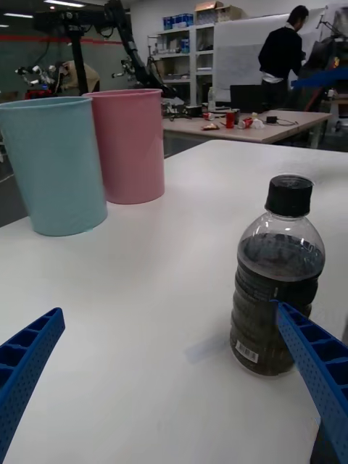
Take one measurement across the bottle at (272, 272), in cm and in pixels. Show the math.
True size ~ 6.4 cm
Edges: (237, 262), (317, 286)
Apparent size = sqrt((317 - 237)**2 + (286 - 262)**2) = 84 px
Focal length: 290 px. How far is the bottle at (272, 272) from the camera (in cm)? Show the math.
Distance = focal length * true size / apparent size = 290 * 6.4 / 84 = 22.1 cm
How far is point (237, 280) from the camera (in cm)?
24.8
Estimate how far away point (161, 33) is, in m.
7.158
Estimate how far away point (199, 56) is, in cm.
691.0
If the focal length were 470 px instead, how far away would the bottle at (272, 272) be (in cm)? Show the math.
Distance = focal length * true size / apparent size = 470 * 6.4 / 84 = 35.8 cm
